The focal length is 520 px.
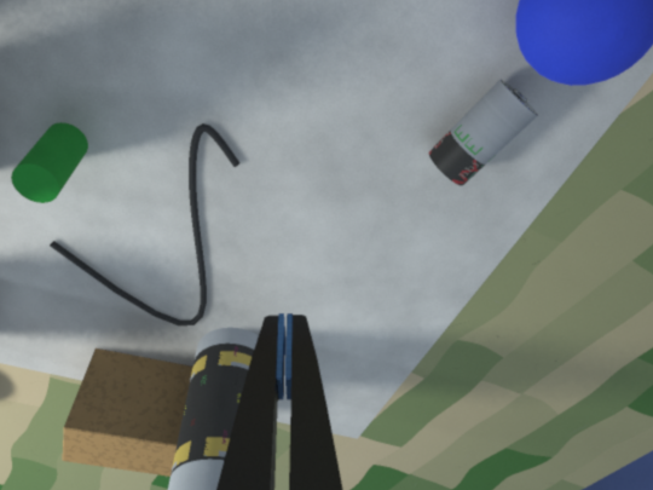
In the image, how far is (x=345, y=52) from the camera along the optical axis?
25.9 centimetres

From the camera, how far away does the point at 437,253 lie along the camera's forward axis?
1.115 feet

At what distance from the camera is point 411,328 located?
383mm

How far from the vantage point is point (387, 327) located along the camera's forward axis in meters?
0.381

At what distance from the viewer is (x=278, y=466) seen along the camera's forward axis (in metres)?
0.499

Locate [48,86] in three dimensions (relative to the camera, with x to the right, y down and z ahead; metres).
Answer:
(-0.140, -0.080, 0.264)

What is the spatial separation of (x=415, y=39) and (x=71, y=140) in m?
0.180

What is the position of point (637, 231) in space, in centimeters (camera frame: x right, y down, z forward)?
(19.5, -0.8, 33.5)

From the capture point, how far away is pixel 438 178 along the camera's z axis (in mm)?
305

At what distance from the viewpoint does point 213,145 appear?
28.7cm

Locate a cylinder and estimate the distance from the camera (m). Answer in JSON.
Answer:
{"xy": [50, 163], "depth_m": 0.248}

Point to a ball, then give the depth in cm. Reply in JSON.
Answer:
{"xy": [590, 19], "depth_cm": 20.1}

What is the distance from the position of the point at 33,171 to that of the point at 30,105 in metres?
0.048

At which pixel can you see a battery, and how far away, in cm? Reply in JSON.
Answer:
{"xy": [483, 133], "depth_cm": 26.2}

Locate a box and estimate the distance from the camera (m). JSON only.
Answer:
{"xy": [127, 413], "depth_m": 0.355}

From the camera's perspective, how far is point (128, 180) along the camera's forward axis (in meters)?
0.299
